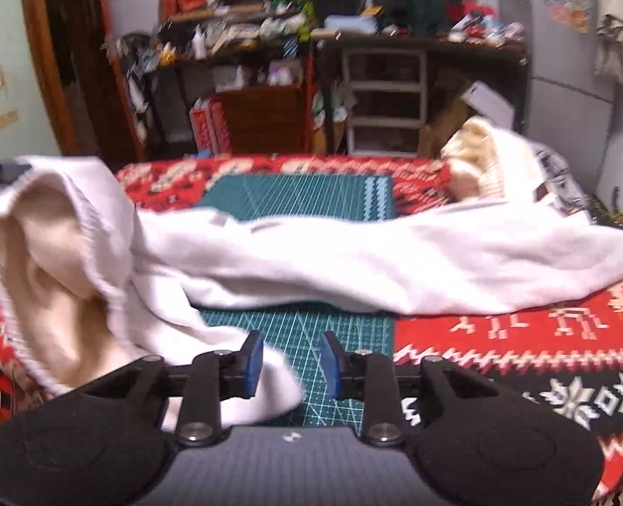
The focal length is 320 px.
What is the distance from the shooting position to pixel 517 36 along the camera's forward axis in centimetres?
99.4

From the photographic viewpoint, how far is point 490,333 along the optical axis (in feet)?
0.856

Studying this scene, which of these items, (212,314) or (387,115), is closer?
(212,314)

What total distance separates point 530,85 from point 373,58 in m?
0.843

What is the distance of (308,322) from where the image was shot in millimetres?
293

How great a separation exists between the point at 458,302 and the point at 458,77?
153.3cm

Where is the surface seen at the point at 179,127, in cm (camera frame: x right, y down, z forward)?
(-102.5, -100.0, 227.0)

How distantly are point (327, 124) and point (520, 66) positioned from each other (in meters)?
0.991

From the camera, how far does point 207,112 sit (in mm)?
1837

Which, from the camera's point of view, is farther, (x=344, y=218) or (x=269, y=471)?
(x=344, y=218)

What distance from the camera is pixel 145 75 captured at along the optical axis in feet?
5.261

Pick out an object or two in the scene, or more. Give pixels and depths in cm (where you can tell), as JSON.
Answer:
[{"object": "green cutting mat", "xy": [298, 335], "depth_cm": 28.2}, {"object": "white cloth", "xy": [272, 391]}, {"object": "white garment", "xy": [346, 256], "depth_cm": 30.0}]

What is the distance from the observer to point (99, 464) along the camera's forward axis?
0.038 meters

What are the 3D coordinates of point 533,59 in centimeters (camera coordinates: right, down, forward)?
(97.1, -84.4, 96.0)

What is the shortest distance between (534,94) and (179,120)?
7.718 ft

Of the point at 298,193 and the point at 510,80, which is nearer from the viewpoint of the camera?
the point at 298,193

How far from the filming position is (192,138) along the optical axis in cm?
229.8

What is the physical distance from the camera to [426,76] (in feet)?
4.863
